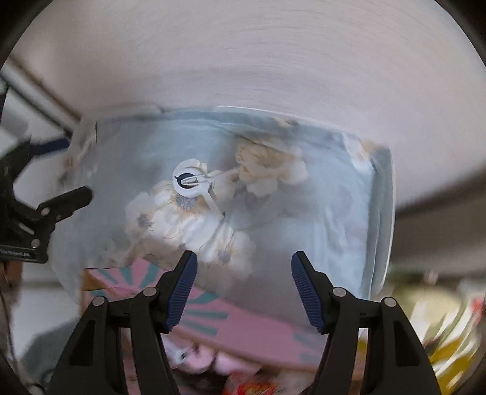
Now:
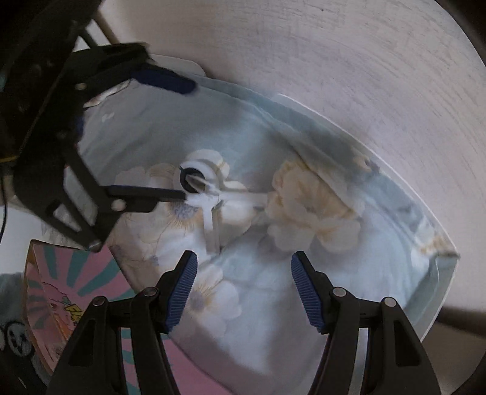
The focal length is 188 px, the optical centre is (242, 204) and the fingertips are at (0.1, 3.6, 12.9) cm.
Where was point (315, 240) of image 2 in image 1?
[279, 182]
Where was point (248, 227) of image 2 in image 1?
[234, 192]
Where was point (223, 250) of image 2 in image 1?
[226, 213]
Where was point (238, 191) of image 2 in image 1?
[218, 175]
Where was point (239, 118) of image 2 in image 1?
[198, 132]
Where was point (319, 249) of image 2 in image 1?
[283, 185]
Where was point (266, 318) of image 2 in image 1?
[273, 241]
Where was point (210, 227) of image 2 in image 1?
[211, 202]
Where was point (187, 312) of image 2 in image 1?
[221, 268]
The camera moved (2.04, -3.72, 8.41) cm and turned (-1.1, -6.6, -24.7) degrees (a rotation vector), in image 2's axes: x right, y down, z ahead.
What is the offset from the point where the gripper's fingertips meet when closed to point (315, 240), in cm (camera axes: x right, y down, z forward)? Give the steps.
Match in image 1: (279, 182)
Lens distortion: too large to triangulate
Depth by eye ≈ 15.2 cm
Right of the camera ≈ 6.3 cm
Down from the camera ≈ 3.1 cm
From the fingertips = (right, down, depth) - fingertips = (6.3, 3.1, 15.2) - (0.1, 3.6, 12.9) = (6.2, -0.5, 2.3) cm
Between the fingers? no
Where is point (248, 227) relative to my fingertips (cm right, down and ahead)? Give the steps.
Match in image 1: (234, 192)
Lens distortion: small
Without the rotation = (234, 192) rotated by (1.1, 6.6, 24.7) degrees = (262, 191)
Shift in y = 191 - 227 = -36 px
Pixels from centre = 191 - 204 = -13 px
Depth = (focal length * move down - pixels from centre * move ahead) / shift = (188 * (-3.72) - (-13) * 8.41) / (-36) = (-699.36 - (-109.33)) / (-36) = -590.03 / (-36) = 16.4 cm
Right of the camera = (x - centre x) * depth / focal length = (248 - 242) * 16.4 / 188 = 0.5 cm
Down from the camera = (y - centre y) * depth / focal length = (227 - 204) * 16.4 / 188 = 2.0 cm
From the fingertips = (right, down, depth) - fingertips = (0.5, 2.0, 16.4) - (0.1, 3.6, 12.9) = (0.4, -1.6, 3.5) cm
Between the fingers? no
